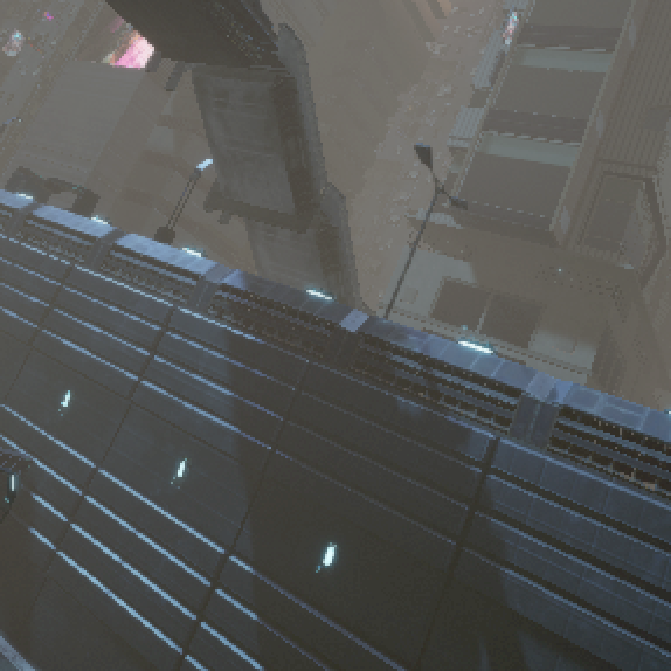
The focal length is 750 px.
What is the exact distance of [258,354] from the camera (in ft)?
80.4

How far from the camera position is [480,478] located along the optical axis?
20.7m

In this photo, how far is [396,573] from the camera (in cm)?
2106

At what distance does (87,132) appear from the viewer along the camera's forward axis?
4924cm

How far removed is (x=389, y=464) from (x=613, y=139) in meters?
29.0

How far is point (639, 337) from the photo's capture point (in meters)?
50.9

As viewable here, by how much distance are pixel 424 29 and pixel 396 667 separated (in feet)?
214

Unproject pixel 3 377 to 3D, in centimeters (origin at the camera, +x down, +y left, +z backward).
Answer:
(159, 1335, -2942)

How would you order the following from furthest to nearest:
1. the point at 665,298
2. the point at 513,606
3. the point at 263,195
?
the point at 665,298, the point at 263,195, the point at 513,606

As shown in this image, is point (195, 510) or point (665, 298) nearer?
point (195, 510)

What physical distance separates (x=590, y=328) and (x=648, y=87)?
573 inches

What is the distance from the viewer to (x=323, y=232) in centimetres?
3112

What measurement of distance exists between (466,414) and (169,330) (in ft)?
35.6

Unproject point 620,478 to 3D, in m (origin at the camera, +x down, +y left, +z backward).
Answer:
(3.22, -6.78, -20.10)

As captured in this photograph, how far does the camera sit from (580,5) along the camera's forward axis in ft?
141

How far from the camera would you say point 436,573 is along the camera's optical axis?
2066 centimetres

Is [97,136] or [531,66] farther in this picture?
[97,136]

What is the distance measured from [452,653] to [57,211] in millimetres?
23528

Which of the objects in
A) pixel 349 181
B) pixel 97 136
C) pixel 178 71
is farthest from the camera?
pixel 349 181

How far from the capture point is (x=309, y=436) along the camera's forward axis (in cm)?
2293

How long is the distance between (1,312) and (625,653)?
24.6m

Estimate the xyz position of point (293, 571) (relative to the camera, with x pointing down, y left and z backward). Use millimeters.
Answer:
(6271, 1322, -22213)

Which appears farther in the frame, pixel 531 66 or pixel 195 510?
pixel 531 66
